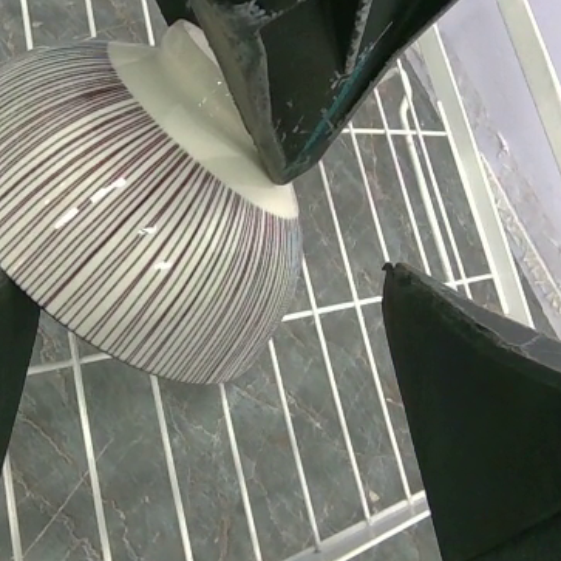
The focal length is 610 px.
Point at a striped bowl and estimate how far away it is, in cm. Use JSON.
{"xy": [101, 167], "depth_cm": 13.0}
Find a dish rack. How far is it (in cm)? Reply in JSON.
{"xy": [98, 527], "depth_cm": 22.6}
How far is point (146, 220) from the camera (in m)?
0.130
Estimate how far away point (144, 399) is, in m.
0.251
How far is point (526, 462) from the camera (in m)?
0.081
